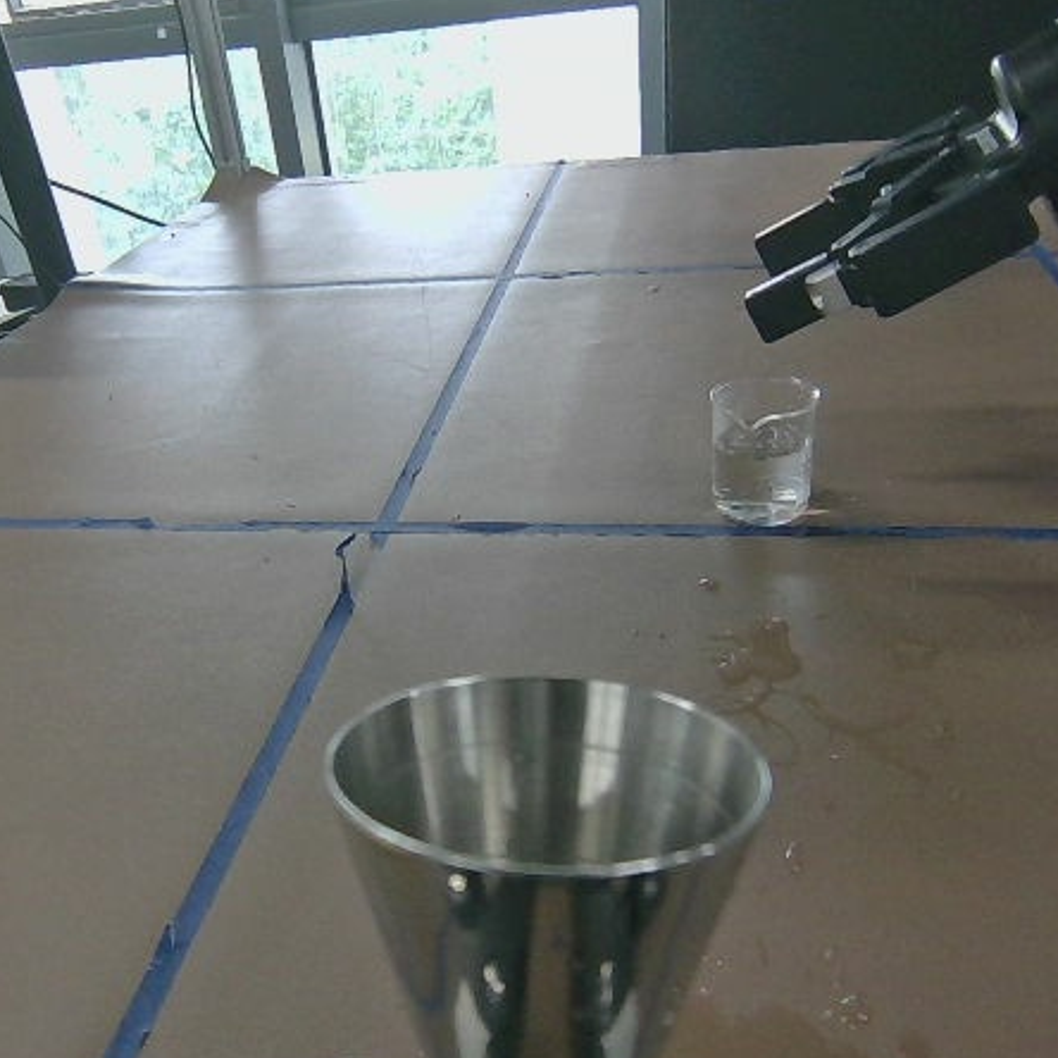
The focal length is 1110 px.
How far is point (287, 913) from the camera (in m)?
0.360
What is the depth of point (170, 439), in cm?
69.5
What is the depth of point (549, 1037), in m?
0.177
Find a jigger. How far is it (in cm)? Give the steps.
Location: (577, 928)
Edge pixels: (370, 900), (723, 900)
Size in the image = 723 - 370 = 353 px
Actual size ≈ 5.8 cm
Depth = focal length * actual size / size in the image = 1110 * 5.8 / 353 = 18.2 cm
